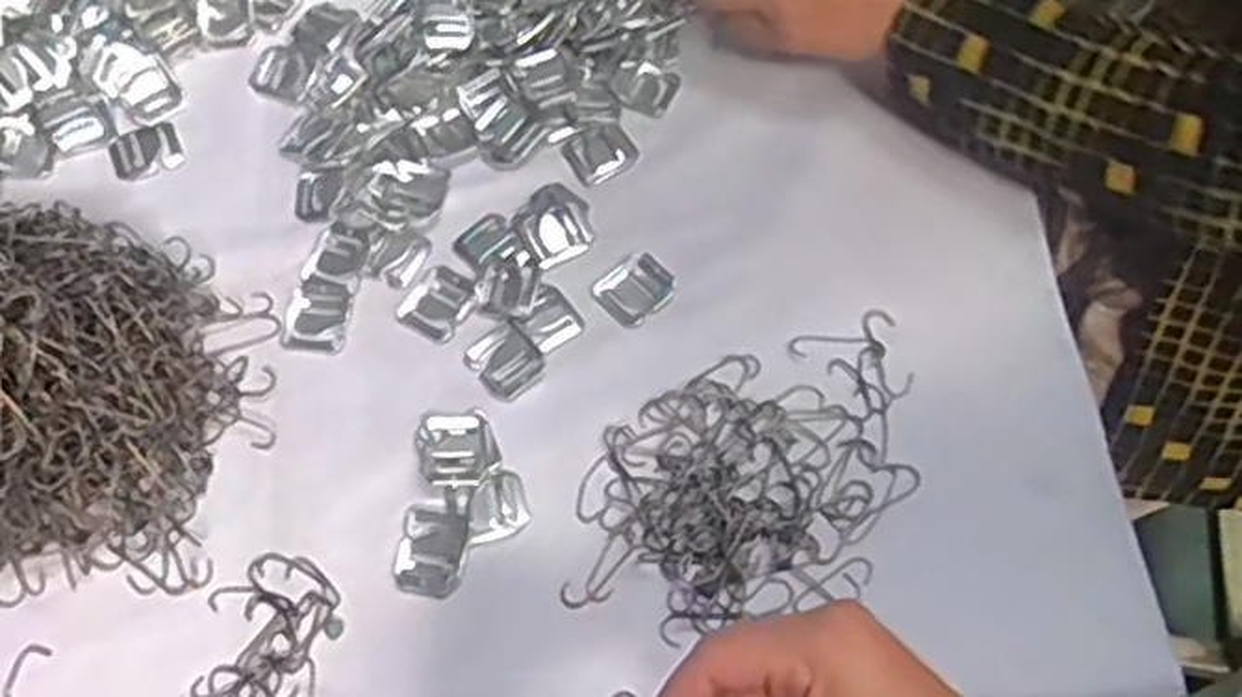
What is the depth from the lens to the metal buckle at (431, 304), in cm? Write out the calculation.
Edge pixels: (458, 273), (418, 334)
Real span across the line of sight ≈ 3.6 cm
Span in the image = sqrt((458 - 418)^2 + (334 - 273)^2) = 73 px
Focal length ≈ 1090 px
Depth = focal length * real span / span in the image = 1090 * 3.6 / 73 = 53.8 cm
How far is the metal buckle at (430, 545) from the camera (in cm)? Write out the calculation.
Edge pixels: (440, 504), (423, 596)
Real span across the line of sight ≈ 4.1 cm
Span in the image = sqrt((440 - 423)^2 + (596 - 504)^2) = 94 px
Depth = focal length * real span / span in the image = 1090 * 4.1 / 94 = 47.5 cm
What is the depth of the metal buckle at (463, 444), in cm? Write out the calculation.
Edge pixels: (414, 448), (499, 449)
Real span across the line of sight ≈ 3.9 cm
Span in the image = sqrt((499 - 414)^2 + (449 - 448)^2) = 85 px
Depth = focal length * real span / span in the image = 1090 * 3.9 / 85 = 50.0 cm
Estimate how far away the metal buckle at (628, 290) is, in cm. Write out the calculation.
Edge pixels: (607, 313), (664, 266)
Real span across the line of sight ≈ 3.7 cm
Span in the image = sqrt((664 - 607)^2 + (313 - 266)^2) = 74 px
Depth = focal length * real span / span in the image = 1090 * 3.7 / 74 = 54.5 cm
